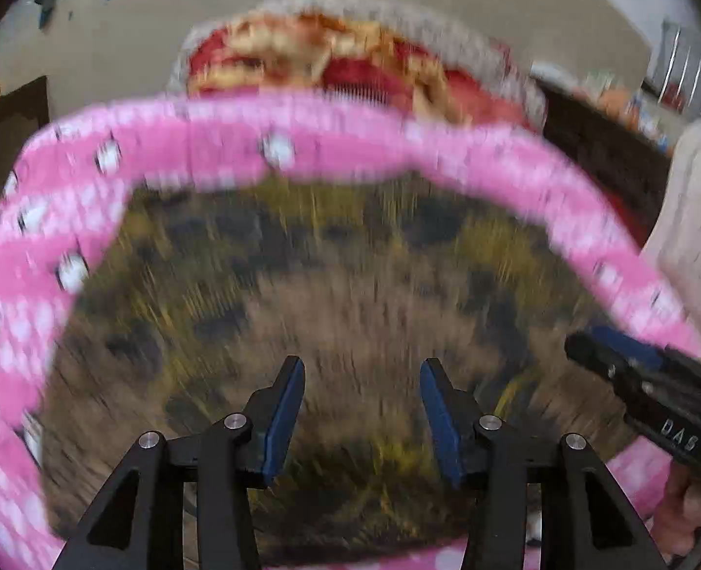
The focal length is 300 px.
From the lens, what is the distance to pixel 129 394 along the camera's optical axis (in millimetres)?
107

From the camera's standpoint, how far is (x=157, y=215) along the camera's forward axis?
19.2 centimetres

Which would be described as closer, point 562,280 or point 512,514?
point 512,514

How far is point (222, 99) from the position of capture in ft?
1.009

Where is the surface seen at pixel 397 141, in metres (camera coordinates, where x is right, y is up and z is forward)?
(0.052, 0.164, 0.312)

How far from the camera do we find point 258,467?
0.062 meters

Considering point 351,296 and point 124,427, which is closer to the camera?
point 124,427

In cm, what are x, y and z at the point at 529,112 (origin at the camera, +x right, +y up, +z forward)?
(66.0, 65.3, 84.2)

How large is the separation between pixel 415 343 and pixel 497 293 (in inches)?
3.53

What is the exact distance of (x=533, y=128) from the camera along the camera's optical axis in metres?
0.773

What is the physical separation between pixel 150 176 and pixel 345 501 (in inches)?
11.02

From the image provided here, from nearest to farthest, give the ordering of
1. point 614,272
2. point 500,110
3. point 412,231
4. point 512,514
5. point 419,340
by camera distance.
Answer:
point 512,514 → point 419,340 → point 412,231 → point 614,272 → point 500,110

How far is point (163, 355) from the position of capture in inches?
5.11

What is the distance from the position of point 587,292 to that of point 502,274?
0.387ft

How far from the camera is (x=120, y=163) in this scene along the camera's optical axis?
0.203m

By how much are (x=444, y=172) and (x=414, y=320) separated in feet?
0.600

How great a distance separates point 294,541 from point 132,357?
117 mm

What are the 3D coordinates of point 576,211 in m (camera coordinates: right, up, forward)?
(0.328, 0.110, 0.341)

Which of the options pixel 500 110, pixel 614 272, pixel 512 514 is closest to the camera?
pixel 512 514

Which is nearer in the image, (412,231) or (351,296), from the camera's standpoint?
(351,296)

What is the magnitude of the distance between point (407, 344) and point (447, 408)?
0.290ft

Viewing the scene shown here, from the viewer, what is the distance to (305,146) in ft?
0.859

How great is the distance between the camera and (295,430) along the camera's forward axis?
0.131m
